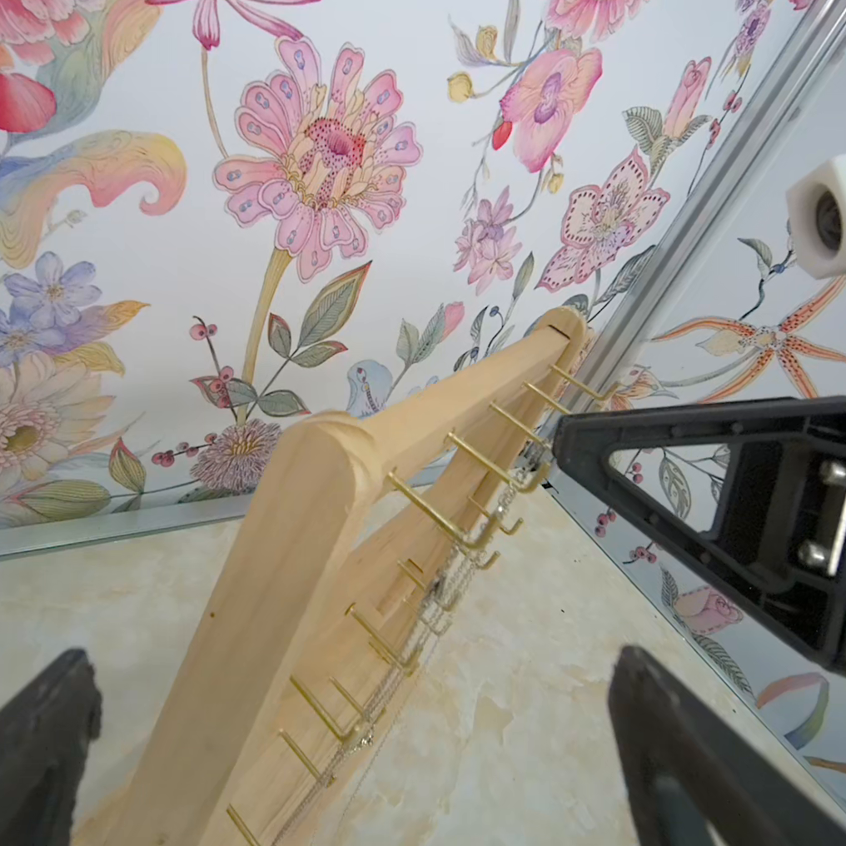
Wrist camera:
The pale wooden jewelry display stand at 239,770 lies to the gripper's left.
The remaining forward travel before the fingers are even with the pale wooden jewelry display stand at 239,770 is 2.5 centimeters.
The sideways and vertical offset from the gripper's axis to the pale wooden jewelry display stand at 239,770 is 3.1 centimeters left and 7.0 centimeters down.
